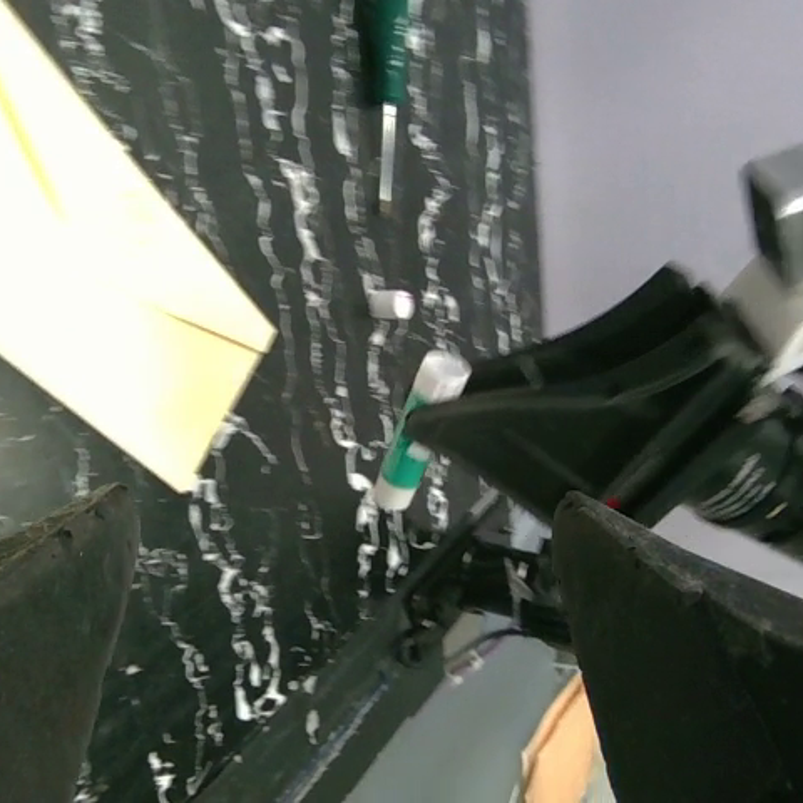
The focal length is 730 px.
Sideways, where's the glue stick at 442,375 compared to the fingertips?
[A] right by 38mm [B] left by 38mm
Answer:
A
Exercise: find the lateral displacement from the fingertips to the small white cap at 388,301.
[A] right by 27mm [B] left by 27mm
Answer:
A
How far forward until the jaws are level with the small white cap at 388,301?
[A] 302mm [B] 1269mm [C] 2603mm [D] 619mm
Answer:
A
Along the approach vector, what's the offset from the TCP to the glue stick at 442,375?
[A] 61mm [B] 116mm
Answer:
B
